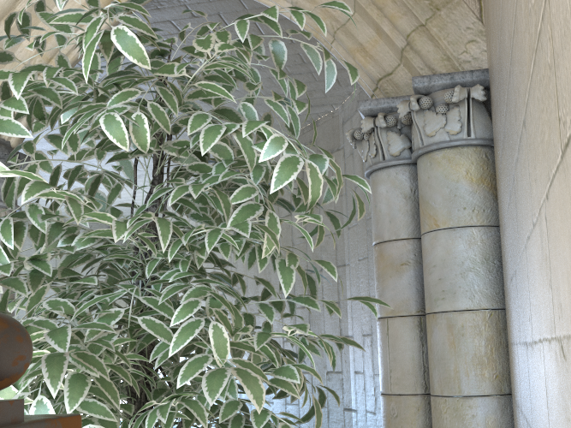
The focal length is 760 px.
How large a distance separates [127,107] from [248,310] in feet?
26.7

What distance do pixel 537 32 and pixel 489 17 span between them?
121cm

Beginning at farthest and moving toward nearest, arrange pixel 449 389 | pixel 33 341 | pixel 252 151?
pixel 449 389 > pixel 252 151 > pixel 33 341

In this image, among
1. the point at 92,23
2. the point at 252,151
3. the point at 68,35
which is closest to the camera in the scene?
the point at 92,23

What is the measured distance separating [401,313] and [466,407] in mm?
358

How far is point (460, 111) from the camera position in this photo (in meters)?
2.12

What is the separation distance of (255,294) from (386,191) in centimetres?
673

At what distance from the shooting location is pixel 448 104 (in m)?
2.15

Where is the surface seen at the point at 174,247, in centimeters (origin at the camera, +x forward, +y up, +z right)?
(101, -5, -15)

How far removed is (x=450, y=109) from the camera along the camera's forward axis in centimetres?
213

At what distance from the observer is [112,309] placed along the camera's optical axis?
95 cm

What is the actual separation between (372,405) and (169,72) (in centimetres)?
574

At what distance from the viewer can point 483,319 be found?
6.66ft

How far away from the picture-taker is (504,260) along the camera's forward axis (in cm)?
188

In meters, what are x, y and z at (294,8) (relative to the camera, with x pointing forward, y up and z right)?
(1.24, 0.33, 0.01)

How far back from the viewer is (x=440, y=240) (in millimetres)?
2114

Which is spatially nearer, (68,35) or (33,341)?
(33,341)

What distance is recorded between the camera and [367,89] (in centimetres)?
252

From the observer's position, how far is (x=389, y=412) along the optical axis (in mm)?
2237

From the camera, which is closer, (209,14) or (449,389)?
(449,389)

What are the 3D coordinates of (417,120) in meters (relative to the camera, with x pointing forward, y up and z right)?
(2.18, 0.27, 0.38)

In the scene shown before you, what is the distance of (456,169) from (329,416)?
562 cm

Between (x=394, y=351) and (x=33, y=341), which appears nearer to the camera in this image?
(x=33, y=341)
